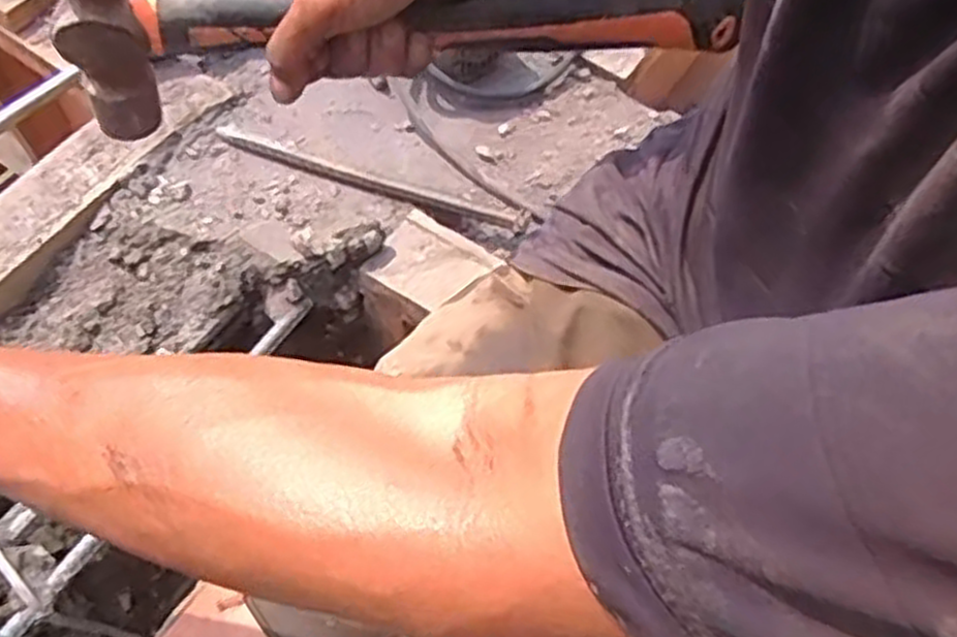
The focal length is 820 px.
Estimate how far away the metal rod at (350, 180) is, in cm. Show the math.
Endpoints: (217, 135), (516, 227)
Real size ≈ 25.2 cm
Size in the image = √((516 − 217)² + (227 − 135)²) = 313 px
Depth = focal length × real size ÷ size in the image = 820 × 25.2 ÷ 313 = 66.0 cm
